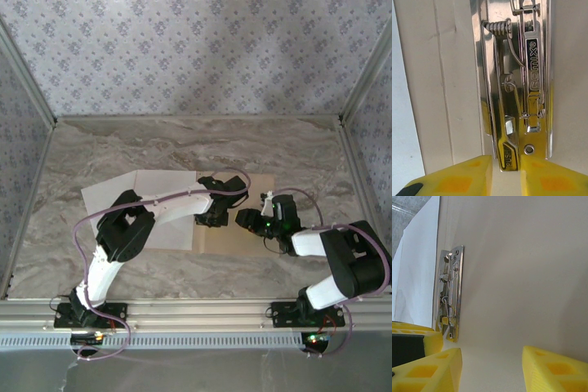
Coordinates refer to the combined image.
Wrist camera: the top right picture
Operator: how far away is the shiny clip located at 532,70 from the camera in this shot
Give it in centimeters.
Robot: 8.4 centimeters
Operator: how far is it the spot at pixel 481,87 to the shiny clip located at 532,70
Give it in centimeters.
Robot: 2.5 centimeters
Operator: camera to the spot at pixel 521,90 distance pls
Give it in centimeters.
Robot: 8.7 centimeters
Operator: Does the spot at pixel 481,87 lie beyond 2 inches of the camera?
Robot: yes
